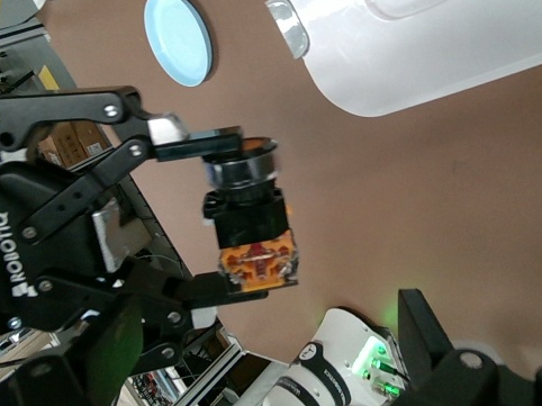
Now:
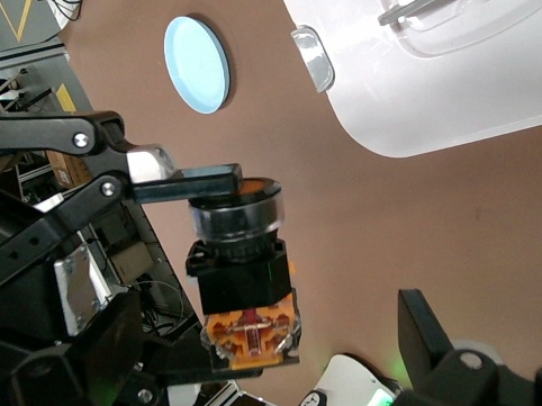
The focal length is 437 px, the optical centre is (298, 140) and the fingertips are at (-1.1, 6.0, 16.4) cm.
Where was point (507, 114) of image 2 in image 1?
[474, 68]
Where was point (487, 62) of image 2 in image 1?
[449, 21]
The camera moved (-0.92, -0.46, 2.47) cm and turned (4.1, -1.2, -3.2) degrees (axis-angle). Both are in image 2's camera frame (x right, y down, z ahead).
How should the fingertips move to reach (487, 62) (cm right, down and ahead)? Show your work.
In image 1: (449, 21)
Lens distortion: small
With the camera's turn undone = (449, 21) rotated by (-4.1, 1.2, 3.2) degrees = (462, 62)
Parallax in x = 462 − 487 = -25 px
Pixels from centre = 462 − 298 = 164 px
Depth = (focal length × move right − pixels from centre × move ahead) / parallax = (437 × (-0.92) − 164 × 2.47) / (-25) = (-402.04 − 405.08) / (-25) = -807.12 / (-25) = 32.3 cm
Right of the camera = (x − centre x) × depth / focal length = (487 − 298) × 32.3 / 437 = 14.0 cm
Down from the camera = (y − centre y) × depth / focal length = (62 − 140) × 32.3 / 437 = -5.8 cm
From the fingertips = (right, down, depth) − fingertips = (14.0, -5.8, 32.3) − (-1.1, 6.0, 16.4) = (15.1, -11.8, 15.9) cm
Between the fingers? no
